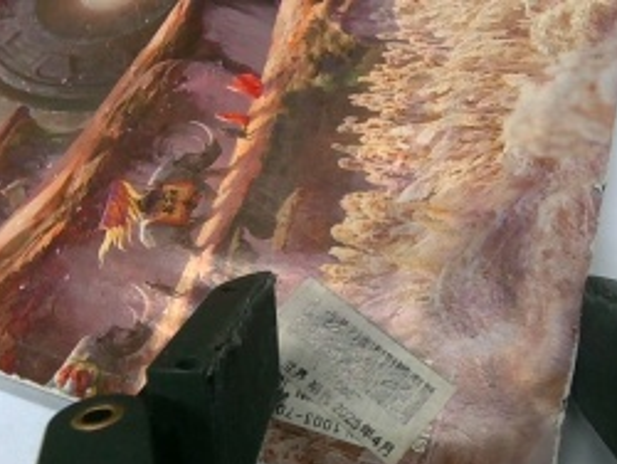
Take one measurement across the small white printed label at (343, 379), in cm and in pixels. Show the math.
Real size ~ 2.2 cm
Edge pixels: (306, 427), (381, 332)
Size in the image = sqrt((381 - 306)**2 + (427 - 332)**2) = 121 px
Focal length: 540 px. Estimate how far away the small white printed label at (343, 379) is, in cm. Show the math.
Distance = focal length * real size / size in the image = 540 * 2.2 / 121 = 9.8 cm
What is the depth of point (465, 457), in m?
0.09
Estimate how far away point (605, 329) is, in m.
0.09
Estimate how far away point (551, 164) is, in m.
0.12
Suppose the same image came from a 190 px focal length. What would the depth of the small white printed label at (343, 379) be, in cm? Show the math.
Distance = focal length * real size / size in the image = 190 * 2.2 / 121 = 3.5 cm
